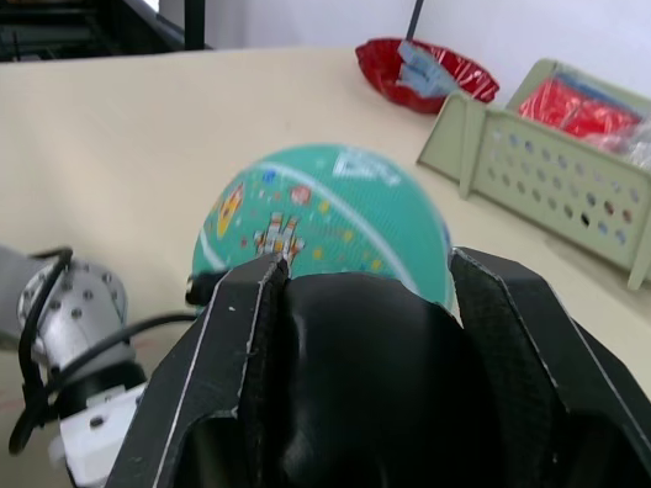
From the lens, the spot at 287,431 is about 7cm away.
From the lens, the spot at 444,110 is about 55cm away.
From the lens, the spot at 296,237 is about 26cm away.
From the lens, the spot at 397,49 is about 82cm away.
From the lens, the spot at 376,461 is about 6cm away.
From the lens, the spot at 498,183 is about 54cm away.
